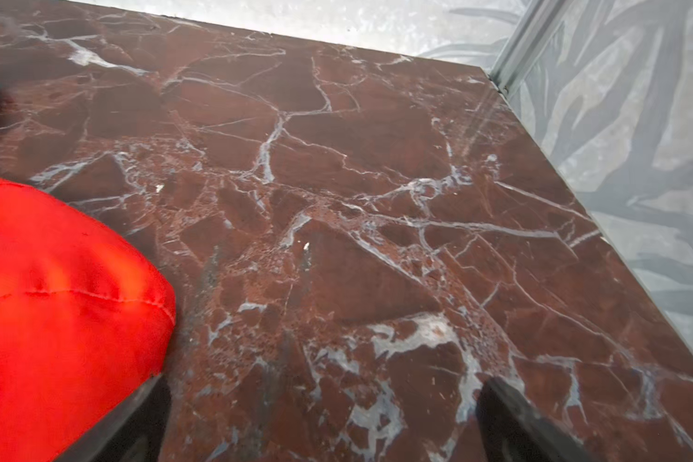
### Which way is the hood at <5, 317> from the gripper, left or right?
left

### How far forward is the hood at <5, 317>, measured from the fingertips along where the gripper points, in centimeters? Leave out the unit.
3.3

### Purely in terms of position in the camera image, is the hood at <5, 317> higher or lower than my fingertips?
higher

